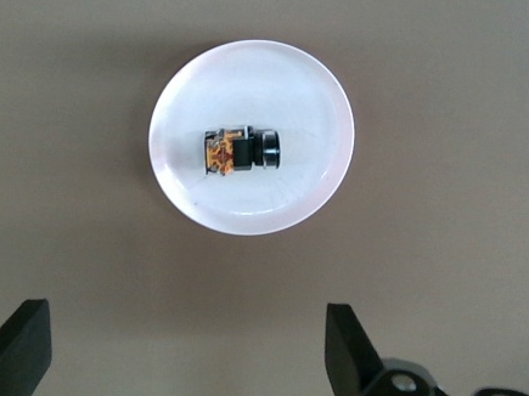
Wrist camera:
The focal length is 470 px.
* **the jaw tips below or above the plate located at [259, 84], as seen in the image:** below
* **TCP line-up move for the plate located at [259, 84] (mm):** right: 46; up: 83
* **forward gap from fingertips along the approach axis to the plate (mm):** 268
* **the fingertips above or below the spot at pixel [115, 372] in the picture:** above
